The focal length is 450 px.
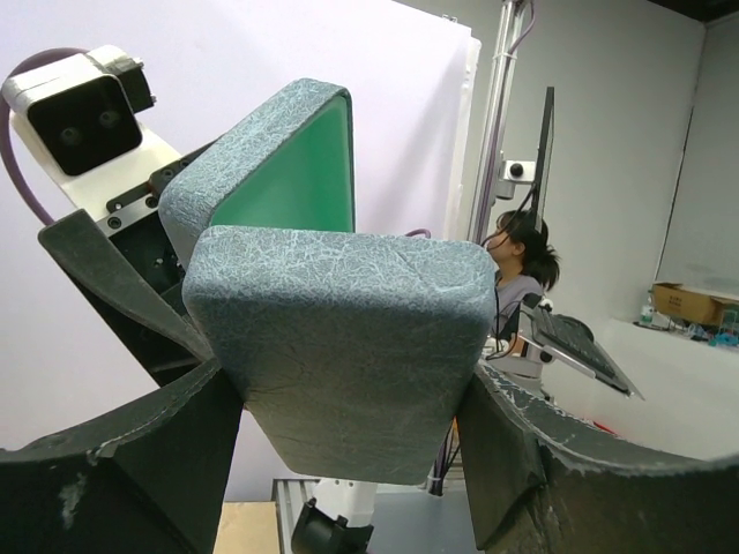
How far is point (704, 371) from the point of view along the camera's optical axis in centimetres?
218.3

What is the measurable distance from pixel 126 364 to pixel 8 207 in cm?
28.1

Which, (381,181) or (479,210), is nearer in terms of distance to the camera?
(479,210)

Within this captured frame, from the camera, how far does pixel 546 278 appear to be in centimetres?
160.7

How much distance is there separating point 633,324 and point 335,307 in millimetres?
2888

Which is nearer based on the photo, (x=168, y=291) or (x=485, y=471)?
(x=485, y=471)

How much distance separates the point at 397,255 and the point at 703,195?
3.15 meters

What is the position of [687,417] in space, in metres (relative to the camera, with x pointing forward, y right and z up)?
(2.224, 1.564, -0.683)

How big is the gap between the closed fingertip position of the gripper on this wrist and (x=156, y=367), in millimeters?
110

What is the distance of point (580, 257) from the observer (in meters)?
2.54

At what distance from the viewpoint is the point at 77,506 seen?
0.06 m

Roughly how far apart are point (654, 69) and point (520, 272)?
1.82m

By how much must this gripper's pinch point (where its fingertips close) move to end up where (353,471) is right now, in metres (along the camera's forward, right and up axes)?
(0.028, 0.000, -0.050)

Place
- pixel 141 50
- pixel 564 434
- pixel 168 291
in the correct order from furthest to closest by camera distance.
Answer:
pixel 141 50 > pixel 168 291 > pixel 564 434

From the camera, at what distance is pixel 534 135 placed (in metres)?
2.33

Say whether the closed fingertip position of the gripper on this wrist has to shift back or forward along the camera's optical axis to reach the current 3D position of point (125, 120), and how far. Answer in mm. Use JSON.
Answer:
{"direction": "forward", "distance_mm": 70}

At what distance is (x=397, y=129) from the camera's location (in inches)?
33.19

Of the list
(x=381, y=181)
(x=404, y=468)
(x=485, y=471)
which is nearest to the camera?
(x=485, y=471)

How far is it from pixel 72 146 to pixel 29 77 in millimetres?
30

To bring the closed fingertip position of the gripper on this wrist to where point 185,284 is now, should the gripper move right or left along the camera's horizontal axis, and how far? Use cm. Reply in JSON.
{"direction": "left", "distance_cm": 3.1}

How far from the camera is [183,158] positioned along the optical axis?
0.749ft

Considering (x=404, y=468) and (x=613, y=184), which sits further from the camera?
(x=613, y=184)

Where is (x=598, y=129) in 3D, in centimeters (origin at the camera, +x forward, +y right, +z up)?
(246.2, 123.4, 83.5)

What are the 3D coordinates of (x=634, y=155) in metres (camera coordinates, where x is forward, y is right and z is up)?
(2.565, 1.494, 0.725)

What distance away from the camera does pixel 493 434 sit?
0.335ft

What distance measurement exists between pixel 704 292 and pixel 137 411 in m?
3.07

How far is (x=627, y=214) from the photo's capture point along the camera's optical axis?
8.544 ft
